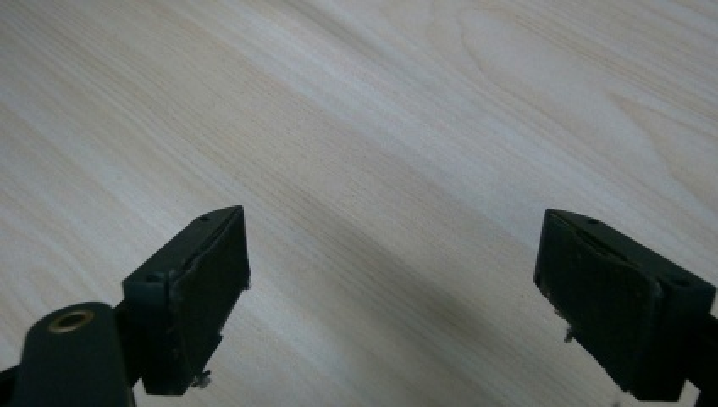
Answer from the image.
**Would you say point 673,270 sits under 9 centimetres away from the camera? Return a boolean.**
true

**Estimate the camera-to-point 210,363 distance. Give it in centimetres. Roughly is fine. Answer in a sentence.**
The camera is 13 centimetres from point 210,363.

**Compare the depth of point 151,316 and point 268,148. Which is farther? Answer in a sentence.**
Point 268,148 is the farther one.

